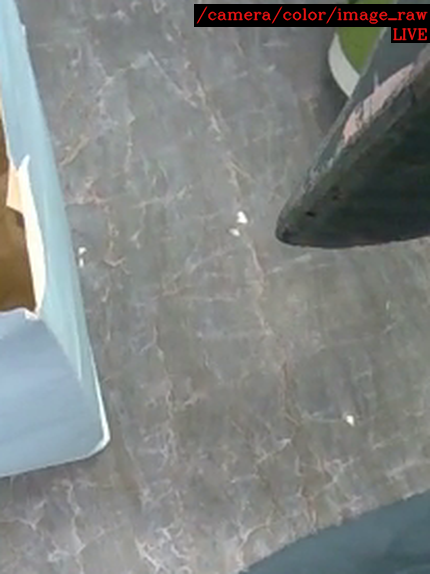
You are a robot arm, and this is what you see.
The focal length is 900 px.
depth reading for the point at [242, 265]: 44.8 cm
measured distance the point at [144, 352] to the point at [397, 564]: 15.5 cm
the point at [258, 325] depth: 44.1 cm
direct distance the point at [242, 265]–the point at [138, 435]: 9.7 cm
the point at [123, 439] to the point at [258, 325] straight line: 8.5 cm
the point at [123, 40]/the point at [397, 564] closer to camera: the point at [397, 564]
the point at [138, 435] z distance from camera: 42.3 cm
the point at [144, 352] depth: 43.4 cm
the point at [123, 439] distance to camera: 42.2 cm
